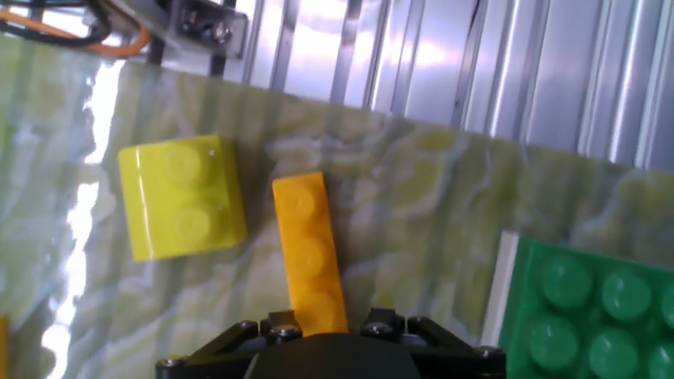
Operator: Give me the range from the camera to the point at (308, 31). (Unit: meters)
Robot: 0.308 meters
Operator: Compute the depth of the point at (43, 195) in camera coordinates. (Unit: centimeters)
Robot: 30.4 centimeters
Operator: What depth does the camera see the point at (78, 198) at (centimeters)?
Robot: 30.4 centimeters
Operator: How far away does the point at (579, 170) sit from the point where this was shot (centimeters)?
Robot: 30.7 centimeters
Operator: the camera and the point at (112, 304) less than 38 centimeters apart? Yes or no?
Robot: yes
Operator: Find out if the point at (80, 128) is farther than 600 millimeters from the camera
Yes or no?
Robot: no
